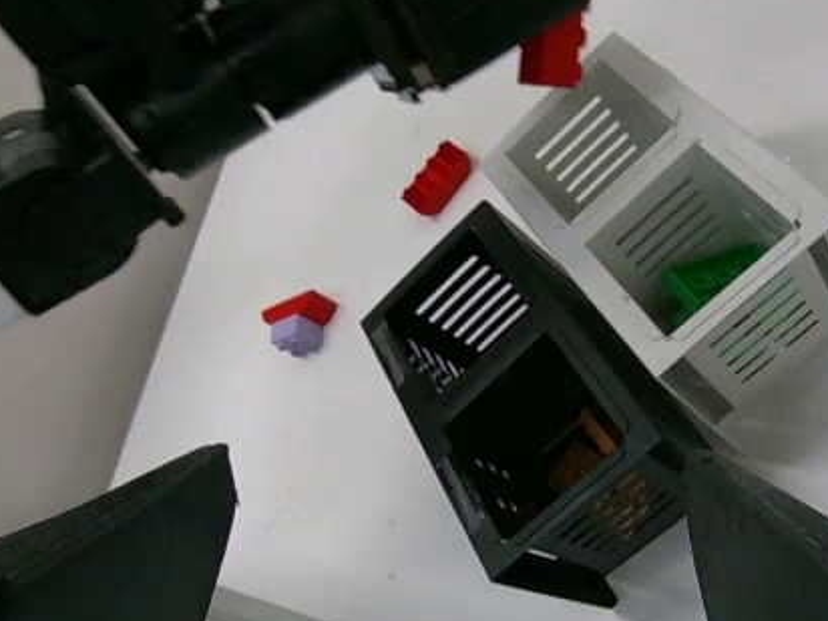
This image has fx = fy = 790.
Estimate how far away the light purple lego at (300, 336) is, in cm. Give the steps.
Actual span ~ 4.5 cm
Opposite edges: (273, 323), (320, 347)
Apparent span = sqrt((320 - 273)**2 + (347 - 323)**2) = 53 px
Depth = focal length * actual span / apparent span = 790 * 4.5 / 53 = 67.1 cm
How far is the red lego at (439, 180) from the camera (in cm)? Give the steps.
Actual span ~ 6.1 cm
Opposite edges: (417, 209), (463, 150)
Apparent span = sqrt((463 - 417)**2 + (209 - 150)**2) = 75 px
Depth = focal length * actual span / apparent span = 790 * 6.1 / 75 = 64.3 cm
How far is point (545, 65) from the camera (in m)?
0.377
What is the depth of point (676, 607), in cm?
44.3
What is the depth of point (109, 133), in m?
0.308
